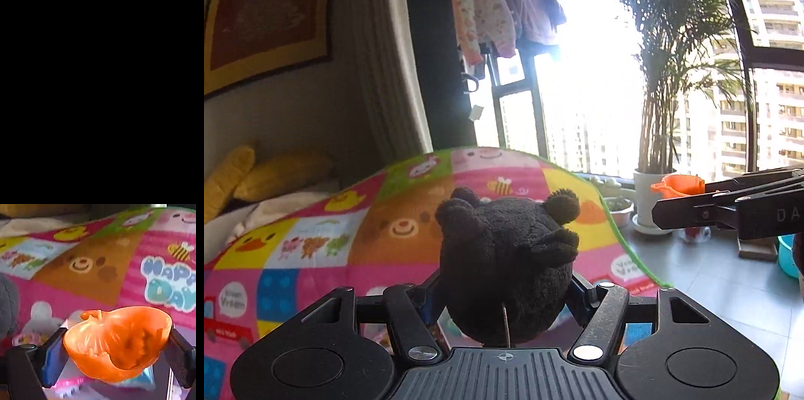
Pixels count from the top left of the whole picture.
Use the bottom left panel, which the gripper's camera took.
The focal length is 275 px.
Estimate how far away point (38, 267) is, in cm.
58.9
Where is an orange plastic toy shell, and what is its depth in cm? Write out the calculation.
Position in the image: (118, 343)
Edges: (65, 350), (168, 340)
Span in pixels = √((168 − 65)² + (350 − 340)²) = 103 px
True span ≈ 4.6 cm
Distance = focal length × true span ÷ span in pixels = 275 × 4.6 ÷ 103 = 12.3 cm
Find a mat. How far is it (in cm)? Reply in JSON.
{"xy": [148, 270], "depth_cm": 52.5}
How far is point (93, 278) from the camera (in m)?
0.533
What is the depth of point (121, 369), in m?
0.117
